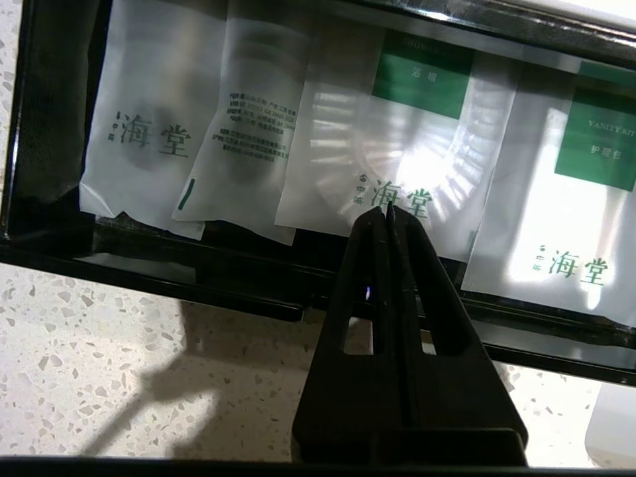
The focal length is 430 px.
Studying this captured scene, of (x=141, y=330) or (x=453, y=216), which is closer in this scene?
(x=453, y=216)

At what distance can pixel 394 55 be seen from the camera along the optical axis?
127mm

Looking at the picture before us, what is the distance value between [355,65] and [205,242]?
72mm

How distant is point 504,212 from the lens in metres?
0.14

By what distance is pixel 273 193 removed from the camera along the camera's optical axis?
0.14 meters

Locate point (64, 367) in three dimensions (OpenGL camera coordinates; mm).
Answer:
(-97, -50, -171)

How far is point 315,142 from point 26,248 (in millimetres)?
82

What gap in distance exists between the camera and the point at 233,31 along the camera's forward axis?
12.7cm

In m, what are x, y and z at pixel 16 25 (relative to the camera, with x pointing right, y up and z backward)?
(-0.106, 0.075, -0.160)

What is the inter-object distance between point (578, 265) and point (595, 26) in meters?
0.07

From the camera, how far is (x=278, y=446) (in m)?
0.17

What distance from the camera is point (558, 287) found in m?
0.14

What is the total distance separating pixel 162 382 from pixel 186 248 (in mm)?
65

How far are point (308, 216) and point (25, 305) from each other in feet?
0.38

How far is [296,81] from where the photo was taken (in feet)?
0.42

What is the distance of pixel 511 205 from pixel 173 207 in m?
0.11

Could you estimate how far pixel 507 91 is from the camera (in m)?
0.13

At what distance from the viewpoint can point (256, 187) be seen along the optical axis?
13.4 centimetres

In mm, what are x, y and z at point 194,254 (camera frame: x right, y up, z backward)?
(-38, -5, -137)

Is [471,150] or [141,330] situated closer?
[471,150]
